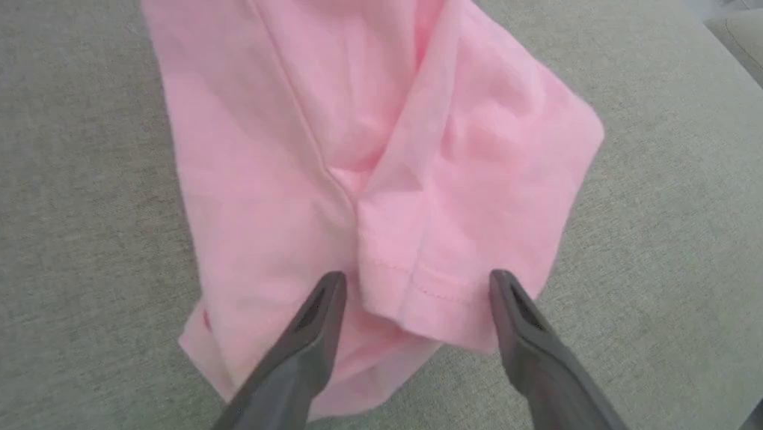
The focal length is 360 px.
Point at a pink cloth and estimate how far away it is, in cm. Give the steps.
Location: (392, 92)
Edge pixels: (185, 207), (570, 207)
Size in the image = 570 − 185 = 385 px
Physical size ≈ 12.7 cm
Distance = focal length × physical size / size in the image = 360 × 12.7 / 385 = 11.9 cm
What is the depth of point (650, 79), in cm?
28.3
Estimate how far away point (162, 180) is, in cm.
14.0
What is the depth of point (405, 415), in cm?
13.7
